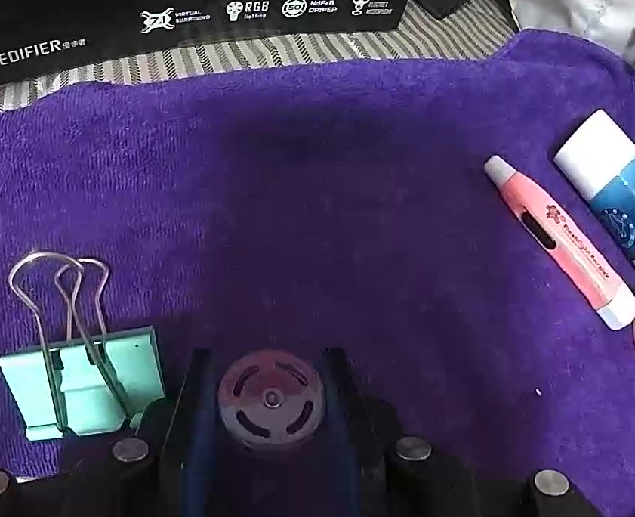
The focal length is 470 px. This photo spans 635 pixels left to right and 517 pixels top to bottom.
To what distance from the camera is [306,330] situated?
13.8cm

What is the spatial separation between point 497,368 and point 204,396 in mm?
99

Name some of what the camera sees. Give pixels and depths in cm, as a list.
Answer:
- pink tube (560,243): 16.5 cm
- purple towel (276,187): 15.5 cm
- teal binder clip (84,384): 10.3 cm

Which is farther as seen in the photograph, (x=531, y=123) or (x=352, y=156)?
(x=531, y=123)

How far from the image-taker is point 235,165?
0.149m

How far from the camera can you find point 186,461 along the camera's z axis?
0.246ft

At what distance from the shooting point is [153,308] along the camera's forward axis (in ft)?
0.428

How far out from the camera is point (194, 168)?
0.470ft

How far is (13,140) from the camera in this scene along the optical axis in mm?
113

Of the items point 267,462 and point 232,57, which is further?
point 232,57

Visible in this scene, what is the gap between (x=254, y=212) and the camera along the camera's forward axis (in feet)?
0.494

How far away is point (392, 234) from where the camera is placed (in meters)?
0.160

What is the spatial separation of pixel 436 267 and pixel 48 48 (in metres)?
0.178

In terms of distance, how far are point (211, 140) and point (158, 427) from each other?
91mm

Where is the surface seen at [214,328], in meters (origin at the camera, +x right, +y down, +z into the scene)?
(-0.030, 0.021, 0.132)

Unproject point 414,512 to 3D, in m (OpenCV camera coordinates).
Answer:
(0.017, 0.042, 0.068)

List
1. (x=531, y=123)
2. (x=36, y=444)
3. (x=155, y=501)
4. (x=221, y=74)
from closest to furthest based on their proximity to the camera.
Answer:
(x=155, y=501) < (x=36, y=444) < (x=221, y=74) < (x=531, y=123)

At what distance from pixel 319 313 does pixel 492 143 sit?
11.0 centimetres
